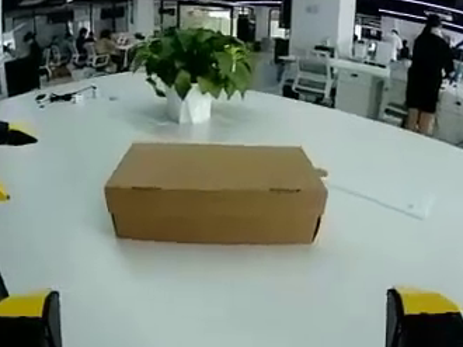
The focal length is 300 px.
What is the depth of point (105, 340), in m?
0.255
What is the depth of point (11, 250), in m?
0.357
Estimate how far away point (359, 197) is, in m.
0.529
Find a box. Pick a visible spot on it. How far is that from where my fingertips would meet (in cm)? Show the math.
Where the fingertips would meet: pixel (246, 285), depth ≈ 12.8 cm
Box: pixel (215, 195), depth ≈ 37.3 cm
Ahead = object depth − fingertip depth = 37.3 − 12.8 = 24.5 cm
Right of the fingertips ≈ -2.0 cm
Down from the fingertips ≈ -1.6 cm
Straight-line distance = √(ahead² + right² + down²) = √(24.5² + (-2.0)² + (-1.6)²) = 24.6 cm
